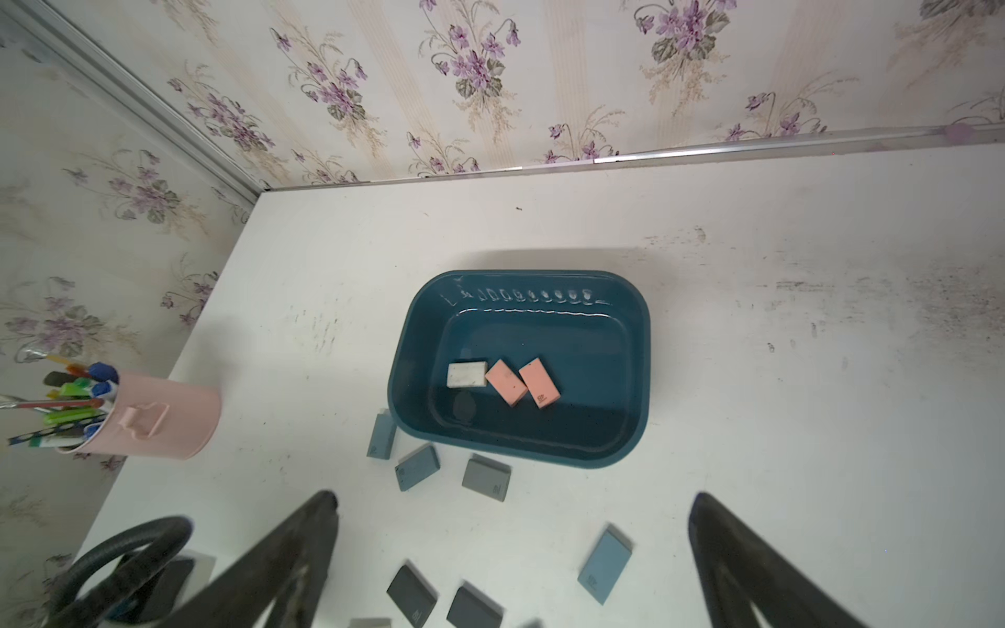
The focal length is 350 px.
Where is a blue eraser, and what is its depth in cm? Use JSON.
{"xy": [609, 559], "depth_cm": 29.4}
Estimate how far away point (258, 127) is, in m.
0.570
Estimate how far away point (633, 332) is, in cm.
34.5
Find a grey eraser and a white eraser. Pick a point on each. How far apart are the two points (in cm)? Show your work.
Grey eraser: at (420, 465), depth: about 37.0 cm
White eraser: at (466, 373), depth: about 39.1 cm
Gap in the image plane: about 9.8 cm
Depth gap = 39.1 - 37.0 = 2.1 cm
Distance = sqrt(gap in the image plane^2 + depth gap^2) = sqrt(9.8^2 + 2.1^2) = 10.0 cm
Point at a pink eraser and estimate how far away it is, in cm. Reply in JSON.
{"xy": [539, 382], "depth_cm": 36.2}
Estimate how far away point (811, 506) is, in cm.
27.5
